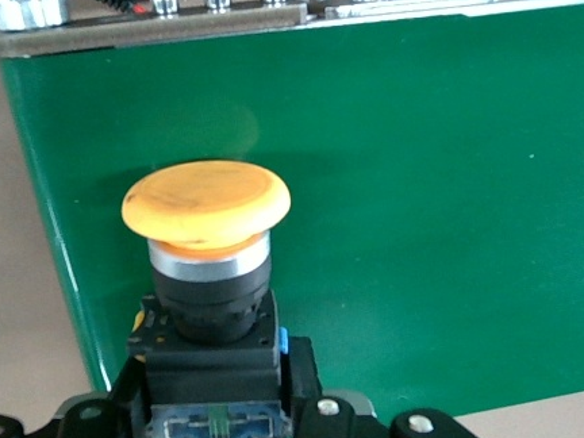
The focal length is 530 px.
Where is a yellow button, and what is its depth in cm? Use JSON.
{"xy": [200, 204], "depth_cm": 11.7}
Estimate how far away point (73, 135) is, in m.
0.14
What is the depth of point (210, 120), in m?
0.14
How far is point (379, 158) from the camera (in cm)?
15.1
